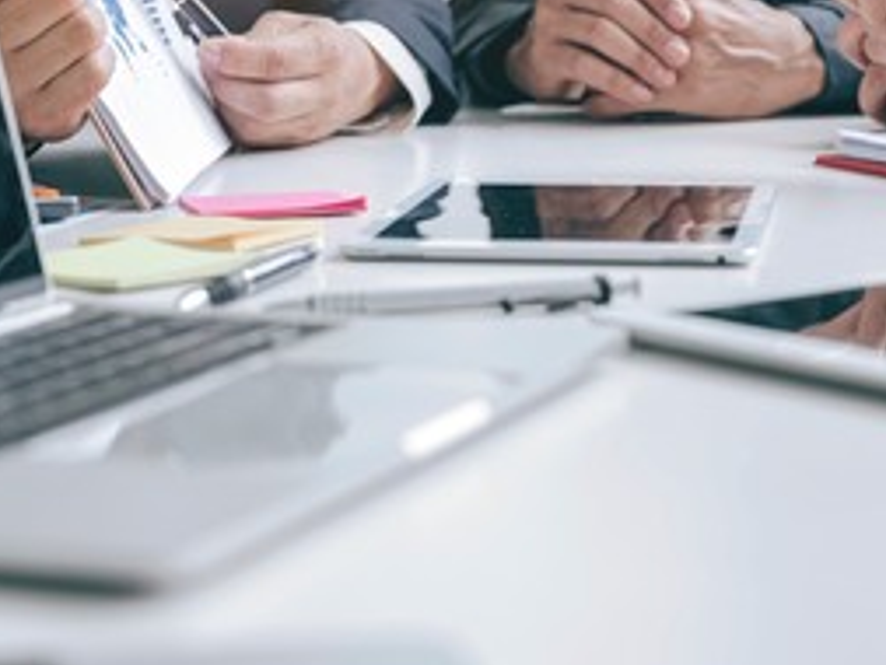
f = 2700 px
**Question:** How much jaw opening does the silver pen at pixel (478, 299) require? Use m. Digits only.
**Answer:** 0.01

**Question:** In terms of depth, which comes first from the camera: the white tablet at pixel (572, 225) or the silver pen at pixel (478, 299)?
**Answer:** silver pen

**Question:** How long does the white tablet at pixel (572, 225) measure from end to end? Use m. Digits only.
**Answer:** 0.22

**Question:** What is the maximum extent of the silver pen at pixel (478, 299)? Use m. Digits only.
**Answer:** 0.15

